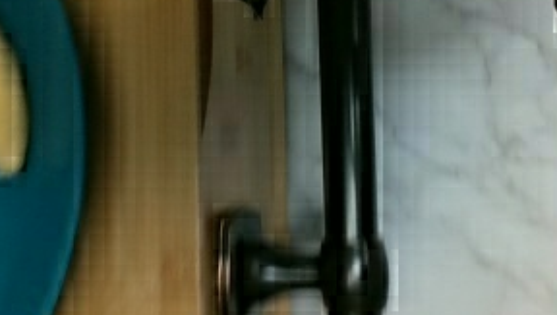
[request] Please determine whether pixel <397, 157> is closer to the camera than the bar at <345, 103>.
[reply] No.
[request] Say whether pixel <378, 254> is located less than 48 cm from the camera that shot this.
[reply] Yes.
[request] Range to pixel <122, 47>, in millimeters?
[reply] Pixel <122, 47> sits about 211 mm away.
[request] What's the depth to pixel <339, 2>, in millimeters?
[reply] Pixel <339, 2> sits about 233 mm away.
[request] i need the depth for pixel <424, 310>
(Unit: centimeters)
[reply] Its depth is about 31.4 cm.
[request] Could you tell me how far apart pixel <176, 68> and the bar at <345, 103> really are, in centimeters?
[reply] Around 6.8 cm, point to point.
